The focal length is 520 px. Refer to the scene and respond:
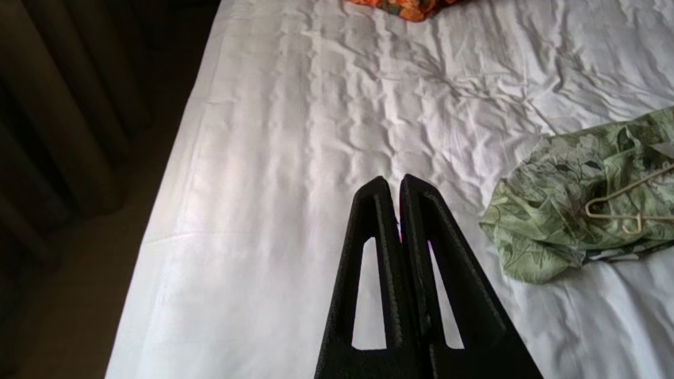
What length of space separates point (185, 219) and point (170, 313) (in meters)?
0.15

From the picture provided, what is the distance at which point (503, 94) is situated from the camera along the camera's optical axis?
872 mm

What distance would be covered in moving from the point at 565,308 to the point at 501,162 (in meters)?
0.25

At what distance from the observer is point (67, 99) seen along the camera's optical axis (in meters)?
1.14

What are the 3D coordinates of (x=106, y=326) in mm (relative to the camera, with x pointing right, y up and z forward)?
(-584, -347, 1282)

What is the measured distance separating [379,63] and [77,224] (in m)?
1.07

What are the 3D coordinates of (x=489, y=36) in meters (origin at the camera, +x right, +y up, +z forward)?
(0.295, 0.295, 0.992)

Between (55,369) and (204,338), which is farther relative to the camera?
(55,369)

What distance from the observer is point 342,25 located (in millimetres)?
1038

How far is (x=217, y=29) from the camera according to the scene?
1065 mm

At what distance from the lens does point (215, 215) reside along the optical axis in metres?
0.72

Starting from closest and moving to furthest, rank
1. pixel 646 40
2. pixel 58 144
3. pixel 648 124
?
pixel 648 124 → pixel 646 40 → pixel 58 144

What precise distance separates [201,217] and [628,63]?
0.78 meters

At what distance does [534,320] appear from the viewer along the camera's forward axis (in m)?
0.59

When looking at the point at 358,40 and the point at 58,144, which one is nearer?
the point at 358,40

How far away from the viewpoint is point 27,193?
1195 mm

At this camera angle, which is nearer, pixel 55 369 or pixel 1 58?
pixel 1 58

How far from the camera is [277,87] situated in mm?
913

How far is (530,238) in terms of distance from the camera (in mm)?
626

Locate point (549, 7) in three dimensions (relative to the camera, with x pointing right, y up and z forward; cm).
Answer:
(43.5, 37.2, 104.8)

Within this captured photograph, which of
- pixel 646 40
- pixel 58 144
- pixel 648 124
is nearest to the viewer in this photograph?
pixel 648 124

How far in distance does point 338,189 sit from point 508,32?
0.51 meters

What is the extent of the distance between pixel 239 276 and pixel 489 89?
537 millimetres
